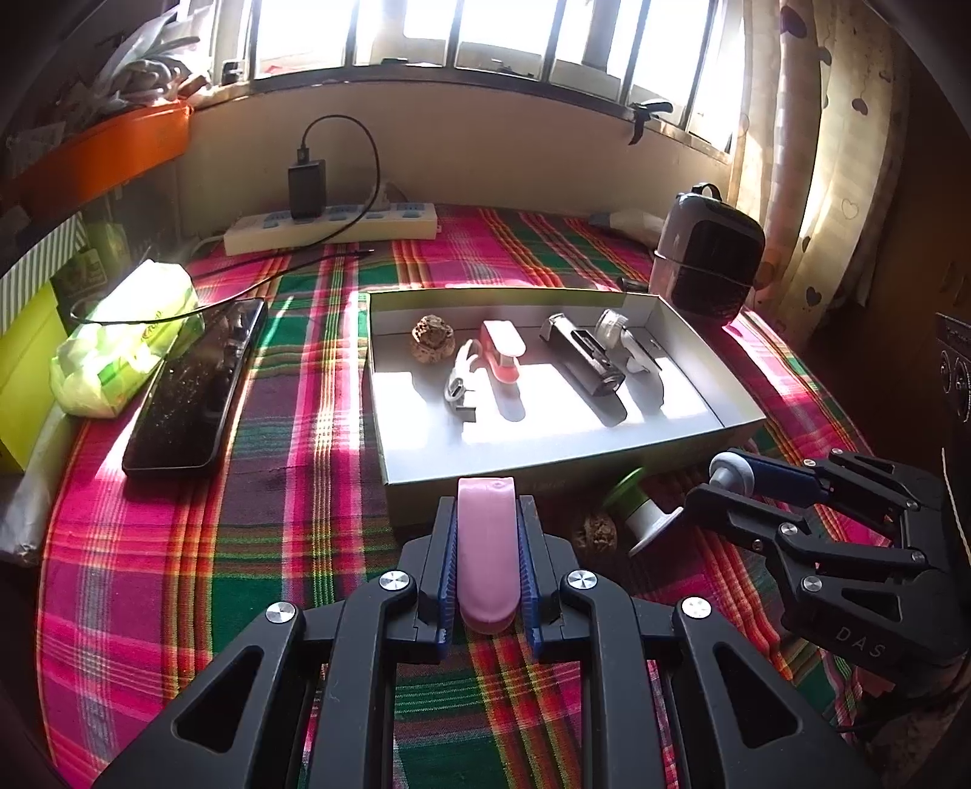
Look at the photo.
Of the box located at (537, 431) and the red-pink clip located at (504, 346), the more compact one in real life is the red-pink clip.
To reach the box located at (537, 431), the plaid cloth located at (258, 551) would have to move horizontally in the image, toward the right.
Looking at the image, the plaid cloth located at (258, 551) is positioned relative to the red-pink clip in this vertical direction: down.
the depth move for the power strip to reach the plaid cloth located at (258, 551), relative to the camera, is closer
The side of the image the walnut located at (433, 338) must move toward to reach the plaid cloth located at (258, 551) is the left.
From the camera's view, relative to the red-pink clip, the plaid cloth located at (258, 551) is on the left.
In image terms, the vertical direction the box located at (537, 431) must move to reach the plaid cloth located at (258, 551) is down.
